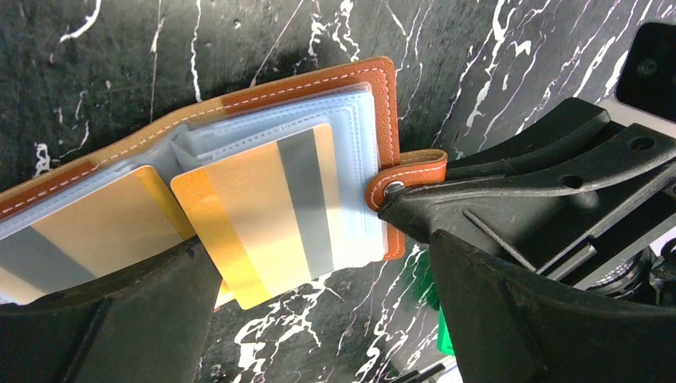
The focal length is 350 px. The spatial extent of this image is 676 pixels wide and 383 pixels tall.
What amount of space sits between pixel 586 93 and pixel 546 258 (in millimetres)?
203

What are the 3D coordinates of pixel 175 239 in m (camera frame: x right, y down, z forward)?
(-0.056, 0.016, 0.124)

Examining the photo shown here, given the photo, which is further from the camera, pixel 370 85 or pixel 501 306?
pixel 370 85

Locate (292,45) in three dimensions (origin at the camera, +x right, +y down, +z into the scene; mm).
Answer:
(-14, -53, 122)

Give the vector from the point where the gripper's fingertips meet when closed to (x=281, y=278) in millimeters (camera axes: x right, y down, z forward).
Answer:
(-20, 20, 4)

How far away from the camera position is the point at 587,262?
0.520 ft

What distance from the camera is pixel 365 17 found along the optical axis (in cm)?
13.2

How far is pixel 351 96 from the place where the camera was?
0.112 metres

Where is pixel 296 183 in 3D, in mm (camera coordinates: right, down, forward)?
(-13, -4, 125)

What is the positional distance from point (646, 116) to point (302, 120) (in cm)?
17.8

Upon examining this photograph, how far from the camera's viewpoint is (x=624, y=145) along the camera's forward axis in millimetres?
145

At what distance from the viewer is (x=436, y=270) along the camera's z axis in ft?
0.465

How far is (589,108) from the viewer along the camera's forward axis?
167 mm

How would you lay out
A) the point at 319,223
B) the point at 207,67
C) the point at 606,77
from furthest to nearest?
the point at 606,77, the point at 319,223, the point at 207,67

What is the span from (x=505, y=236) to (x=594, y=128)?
70 millimetres

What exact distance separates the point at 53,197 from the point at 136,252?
32mm

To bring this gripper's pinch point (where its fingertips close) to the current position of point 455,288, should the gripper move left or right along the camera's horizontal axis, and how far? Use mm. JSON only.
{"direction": "right", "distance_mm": 46}

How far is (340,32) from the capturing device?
12.9 centimetres

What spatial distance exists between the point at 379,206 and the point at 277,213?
0.042 metres

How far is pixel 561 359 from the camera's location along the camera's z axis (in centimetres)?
6.5

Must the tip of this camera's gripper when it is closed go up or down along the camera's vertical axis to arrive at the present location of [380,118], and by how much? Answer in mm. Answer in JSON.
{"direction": "up", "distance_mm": 45}

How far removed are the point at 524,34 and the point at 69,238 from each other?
232 mm

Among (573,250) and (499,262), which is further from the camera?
(573,250)

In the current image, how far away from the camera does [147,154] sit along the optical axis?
0.102 m

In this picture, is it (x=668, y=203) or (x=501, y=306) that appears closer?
(x=501, y=306)

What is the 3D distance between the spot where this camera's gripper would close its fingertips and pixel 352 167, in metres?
0.036

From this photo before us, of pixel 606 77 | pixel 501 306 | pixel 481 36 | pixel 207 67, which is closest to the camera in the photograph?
pixel 501 306
